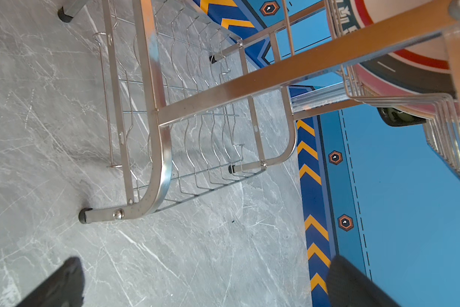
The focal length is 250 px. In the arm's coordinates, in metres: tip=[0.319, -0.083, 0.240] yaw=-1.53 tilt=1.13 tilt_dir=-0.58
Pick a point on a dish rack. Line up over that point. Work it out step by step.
Dish rack: at (150, 63)
Spot straight below the gripper: (9, 249)
Error right in the image ≈ 0.024 m
Error up in the image ≈ 0.132 m
Image right, in the arm's axes = (cos(yaw), sin(yaw)) = (cos(-1.53), sin(-1.53)) = (0.041, -0.999)
Image up, in the arm's axes = (-sin(yaw), cos(yaw)) = (0.999, 0.041)
Move = error right × image right + error up × image up = 0.024 × (0.041, -0.999) + 0.132 × (0.999, 0.041) = (0.133, -0.019) m
New position = tip + move = (0.319, -0.083) + (0.133, -0.019) = (0.452, -0.102) m
Distance to move = √(0.133² + (-0.019)²) = 0.134 m
Lined up to begin with (within 0.02 m)? 0.134 ≥ 0.02, so no
